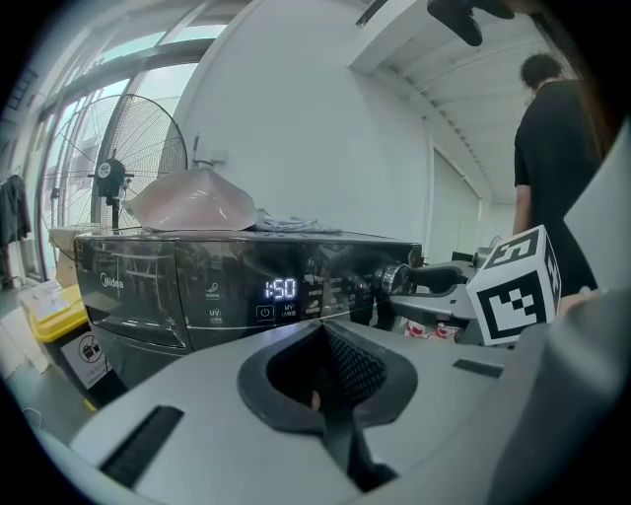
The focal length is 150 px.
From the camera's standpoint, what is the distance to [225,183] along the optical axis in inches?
7.66

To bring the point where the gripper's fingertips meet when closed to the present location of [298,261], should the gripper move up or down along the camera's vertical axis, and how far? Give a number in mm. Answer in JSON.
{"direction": "up", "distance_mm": 41}

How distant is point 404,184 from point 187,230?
5.317 ft

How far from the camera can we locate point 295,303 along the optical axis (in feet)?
0.512

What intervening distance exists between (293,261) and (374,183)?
119.9 cm

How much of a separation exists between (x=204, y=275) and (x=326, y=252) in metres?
0.126

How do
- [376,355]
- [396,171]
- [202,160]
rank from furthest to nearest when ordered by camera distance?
1. [396,171]
2. [202,160]
3. [376,355]

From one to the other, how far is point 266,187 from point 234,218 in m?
0.681

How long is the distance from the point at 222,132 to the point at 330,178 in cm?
72.5

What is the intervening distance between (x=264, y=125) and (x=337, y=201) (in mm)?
675

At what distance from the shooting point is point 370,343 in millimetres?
70

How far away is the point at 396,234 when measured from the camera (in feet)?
4.314

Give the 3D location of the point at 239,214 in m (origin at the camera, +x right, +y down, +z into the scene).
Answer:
(-0.129, -0.058, 0.224)

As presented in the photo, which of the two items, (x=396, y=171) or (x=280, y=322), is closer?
(x=280, y=322)

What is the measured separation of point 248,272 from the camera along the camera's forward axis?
0.441ft

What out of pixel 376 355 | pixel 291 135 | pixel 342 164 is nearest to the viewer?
pixel 376 355

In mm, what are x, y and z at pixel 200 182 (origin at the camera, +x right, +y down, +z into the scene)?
(-161, -93, 164)

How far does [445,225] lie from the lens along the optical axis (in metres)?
1.858

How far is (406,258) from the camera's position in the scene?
0.234m

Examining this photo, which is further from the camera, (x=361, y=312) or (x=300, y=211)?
(x=300, y=211)

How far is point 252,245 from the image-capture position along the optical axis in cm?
13.3

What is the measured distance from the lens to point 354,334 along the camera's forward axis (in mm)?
80

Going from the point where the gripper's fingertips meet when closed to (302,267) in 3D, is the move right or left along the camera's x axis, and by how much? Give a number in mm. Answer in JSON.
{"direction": "left", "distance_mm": 24}

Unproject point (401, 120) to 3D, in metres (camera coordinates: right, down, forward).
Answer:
(0.869, -1.345, 1.132)

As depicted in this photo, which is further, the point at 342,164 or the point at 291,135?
the point at 342,164

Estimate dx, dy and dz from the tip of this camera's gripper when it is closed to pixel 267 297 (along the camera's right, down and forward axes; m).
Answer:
(-0.059, -0.005, 0.034)

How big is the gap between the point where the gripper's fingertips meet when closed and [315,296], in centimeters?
5.6
